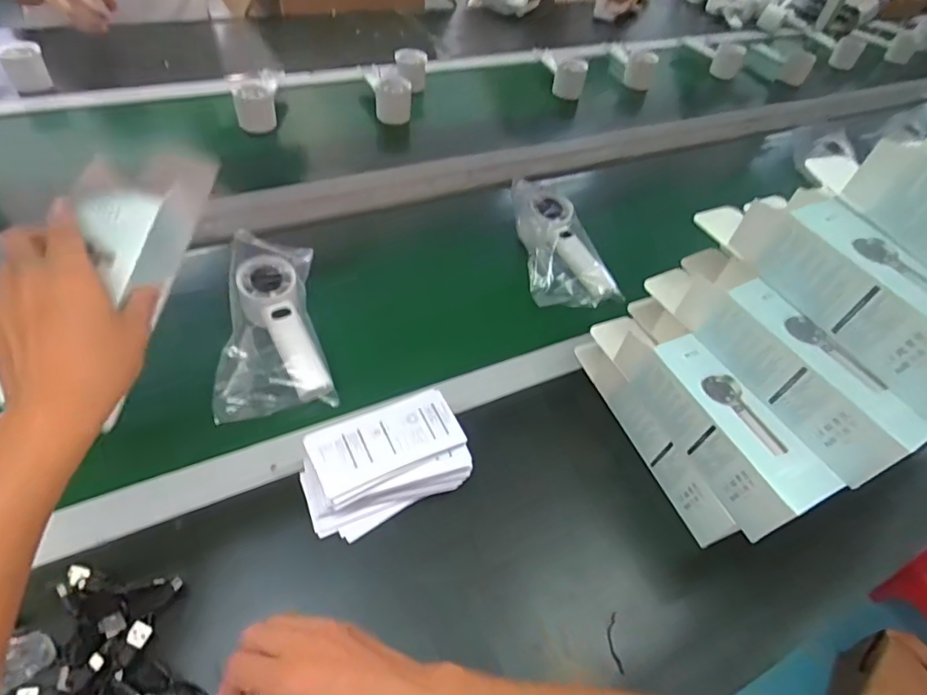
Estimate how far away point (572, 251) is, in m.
0.665
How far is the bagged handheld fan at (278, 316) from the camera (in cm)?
54.6
